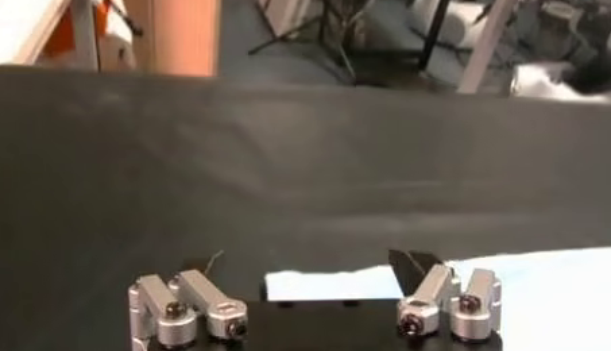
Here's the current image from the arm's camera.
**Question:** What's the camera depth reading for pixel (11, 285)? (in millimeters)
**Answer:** around 241 millimeters

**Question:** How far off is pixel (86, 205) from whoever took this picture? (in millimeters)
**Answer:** around 293 millimeters

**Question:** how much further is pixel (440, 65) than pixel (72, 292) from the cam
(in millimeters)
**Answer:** around 2362 millimeters

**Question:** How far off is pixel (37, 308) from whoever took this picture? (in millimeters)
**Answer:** around 235 millimeters

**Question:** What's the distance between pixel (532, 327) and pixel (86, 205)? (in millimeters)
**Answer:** around 296 millimeters

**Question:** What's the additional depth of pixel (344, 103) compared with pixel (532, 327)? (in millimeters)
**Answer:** around 176 millimeters

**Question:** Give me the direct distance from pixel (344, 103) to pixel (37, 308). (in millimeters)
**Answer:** around 323 millimeters

